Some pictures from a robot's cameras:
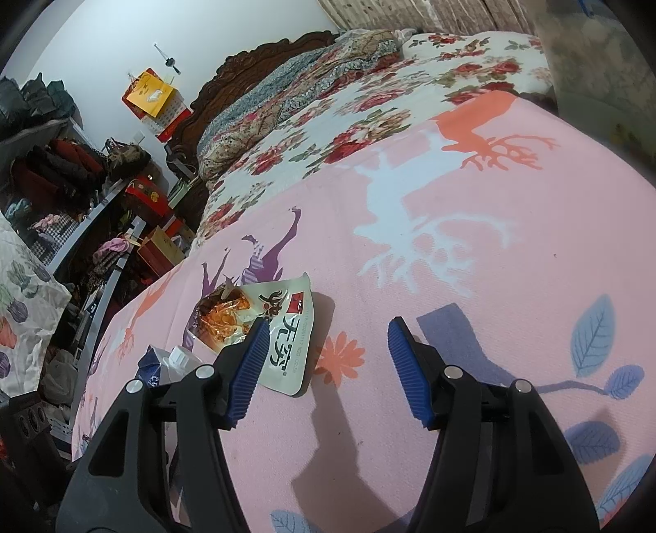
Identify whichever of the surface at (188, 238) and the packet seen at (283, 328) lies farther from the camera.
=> Farther: the surface at (188, 238)
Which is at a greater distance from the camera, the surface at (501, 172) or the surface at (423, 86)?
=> My answer is the surface at (423, 86).
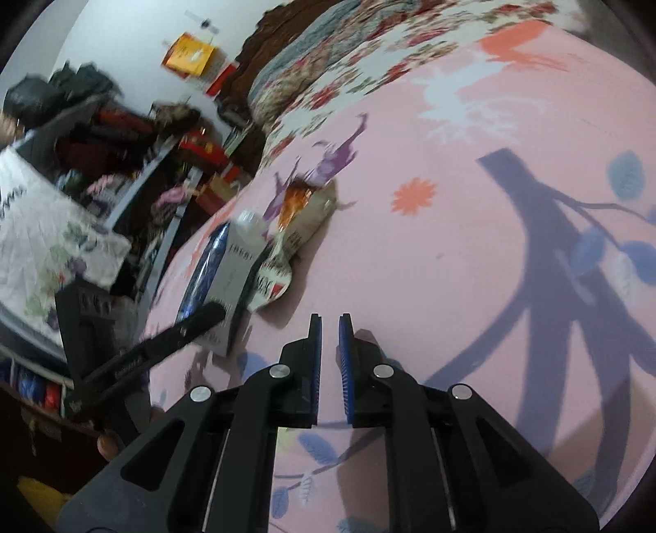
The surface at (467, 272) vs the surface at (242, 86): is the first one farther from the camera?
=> Nope.
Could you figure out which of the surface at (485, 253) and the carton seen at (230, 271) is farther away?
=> The carton seen at (230, 271) is more distant.
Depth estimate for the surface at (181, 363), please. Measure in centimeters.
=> The camera is 28.1cm from the surface at (181, 363).
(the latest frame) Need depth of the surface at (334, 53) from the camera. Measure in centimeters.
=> It's 93.7cm away.
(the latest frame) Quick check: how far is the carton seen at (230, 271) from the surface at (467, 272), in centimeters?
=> Best guess: 17.5cm.
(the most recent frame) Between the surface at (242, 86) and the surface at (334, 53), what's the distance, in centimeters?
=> Estimated: 115.4cm.
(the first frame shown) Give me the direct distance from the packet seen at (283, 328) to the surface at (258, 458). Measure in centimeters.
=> My estimate is 9.0cm.
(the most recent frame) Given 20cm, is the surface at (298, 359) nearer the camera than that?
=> Yep.
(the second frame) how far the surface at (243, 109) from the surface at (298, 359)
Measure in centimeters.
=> I get 230.8cm.
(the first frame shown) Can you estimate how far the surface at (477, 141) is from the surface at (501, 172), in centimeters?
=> That's roughly 6.3cm.
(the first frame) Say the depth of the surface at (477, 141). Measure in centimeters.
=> It's roughly 20.0cm from the lens.
